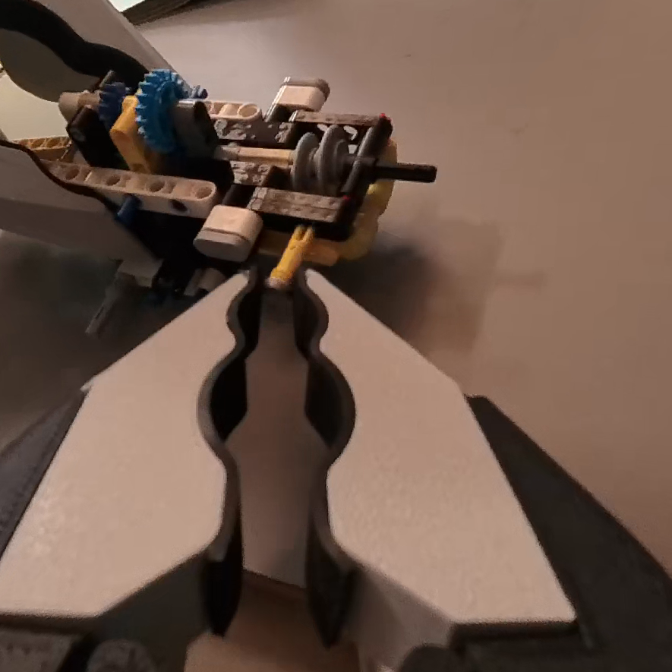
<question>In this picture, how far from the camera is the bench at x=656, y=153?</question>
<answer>17.9 cm</answer>
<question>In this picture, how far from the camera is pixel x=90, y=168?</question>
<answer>18.0 cm</answer>
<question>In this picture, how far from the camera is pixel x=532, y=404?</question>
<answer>15.0 cm</answer>
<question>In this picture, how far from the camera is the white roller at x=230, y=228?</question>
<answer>15.6 cm</answer>
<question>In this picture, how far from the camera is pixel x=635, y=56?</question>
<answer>20.2 cm</answer>
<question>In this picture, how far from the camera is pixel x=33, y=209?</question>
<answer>16.8 cm</answer>
